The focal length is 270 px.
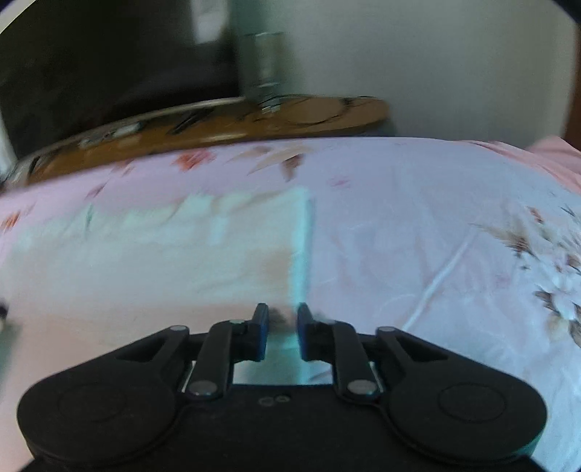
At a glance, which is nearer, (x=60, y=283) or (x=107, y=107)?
(x=60, y=283)

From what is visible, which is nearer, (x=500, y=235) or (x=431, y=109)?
(x=500, y=235)

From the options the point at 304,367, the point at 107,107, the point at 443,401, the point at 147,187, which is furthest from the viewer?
the point at 107,107

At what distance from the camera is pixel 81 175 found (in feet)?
1.30

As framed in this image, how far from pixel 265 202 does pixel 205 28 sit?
687mm

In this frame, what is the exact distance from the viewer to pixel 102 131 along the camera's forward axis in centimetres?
76.0

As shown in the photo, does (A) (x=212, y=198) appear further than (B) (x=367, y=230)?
Yes

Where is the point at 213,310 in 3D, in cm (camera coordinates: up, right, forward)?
(-4.5, -4.9, 18.2)

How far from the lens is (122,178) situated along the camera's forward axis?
0.36 metres

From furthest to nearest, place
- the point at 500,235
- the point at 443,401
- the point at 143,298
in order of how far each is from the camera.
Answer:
the point at 500,235, the point at 143,298, the point at 443,401

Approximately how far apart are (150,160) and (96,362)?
16.40 inches

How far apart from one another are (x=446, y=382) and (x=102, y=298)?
238mm

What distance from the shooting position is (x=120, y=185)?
1.119ft

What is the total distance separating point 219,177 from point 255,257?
0.16 meters

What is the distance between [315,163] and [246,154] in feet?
0.34

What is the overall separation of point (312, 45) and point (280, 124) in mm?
436

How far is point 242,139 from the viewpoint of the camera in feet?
2.18

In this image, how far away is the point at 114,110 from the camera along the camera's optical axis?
713mm

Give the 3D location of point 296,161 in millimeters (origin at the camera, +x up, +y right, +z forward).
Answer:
(112, 17, 346)

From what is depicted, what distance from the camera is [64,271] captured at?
214 millimetres

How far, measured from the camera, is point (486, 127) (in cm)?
94.7

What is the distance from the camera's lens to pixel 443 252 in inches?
8.50

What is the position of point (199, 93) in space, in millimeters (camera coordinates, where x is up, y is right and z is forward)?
(474, -263, 715)
